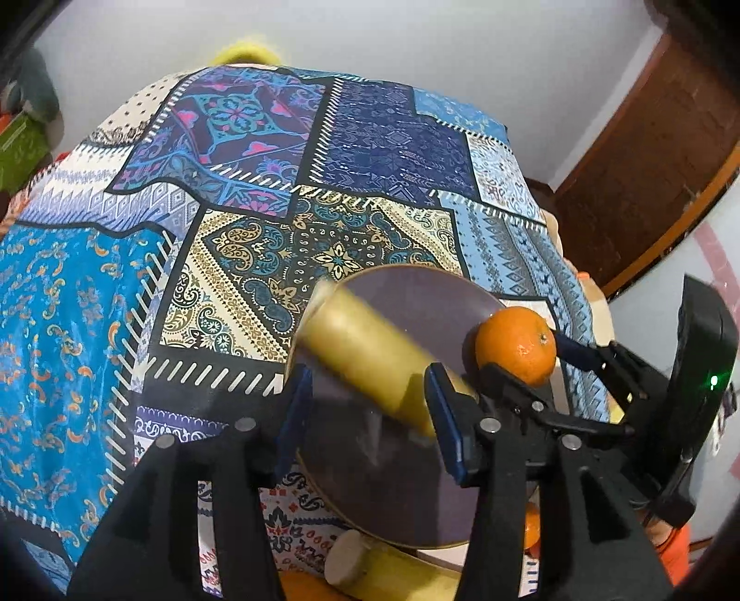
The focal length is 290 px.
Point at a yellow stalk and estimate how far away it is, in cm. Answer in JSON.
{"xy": [365, 356], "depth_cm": 13.3}
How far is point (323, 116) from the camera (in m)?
0.308
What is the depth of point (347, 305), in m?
0.138
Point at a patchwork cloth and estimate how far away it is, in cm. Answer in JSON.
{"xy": [138, 277], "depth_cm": 13.8}
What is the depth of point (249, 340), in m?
0.162
